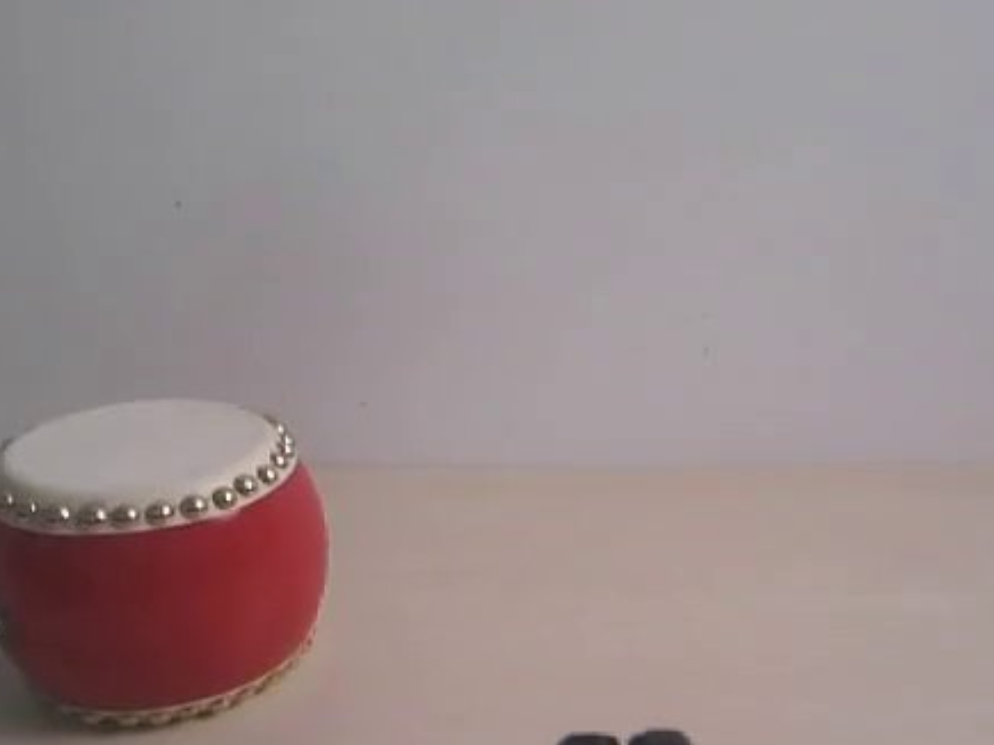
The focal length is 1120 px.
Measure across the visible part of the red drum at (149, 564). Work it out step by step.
Real size ≈ 13.9 cm
Edge pixels: (149, 401), (149, 723)
Size in pixels = 723 − 401 = 322 px
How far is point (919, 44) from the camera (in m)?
0.602
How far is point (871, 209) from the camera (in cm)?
64.3
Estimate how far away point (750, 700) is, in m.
0.482
